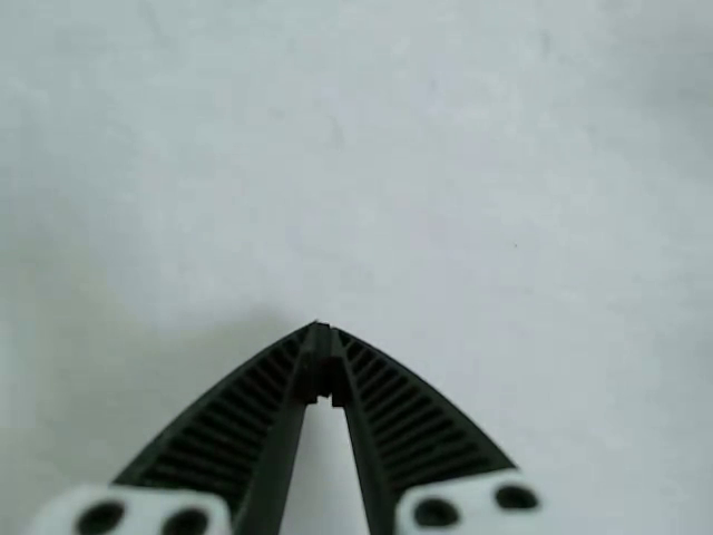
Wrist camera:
* **depth gap the surface at x=23, y=324 vs the surface at x=197, y=417:** 5.8 centimeters
* **depth excess of the surface at x=72, y=465 over the surface at x=265, y=517:** 6.2 centimeters
* **foreground pick, the surface at x=650, y=415 vs the surface at x=284, y=94:** the surface at x=650, y=415
* **depth reading for the bare white worktop at x=368, y=146:** 15.3 centimeters
* **viewer distance to the surface at x=539, y=125:** 15.0 centimeters
* **distance the surface at x=650, y=415 to the bare white worktop at x=368, y=146:** 10.8 centimeters
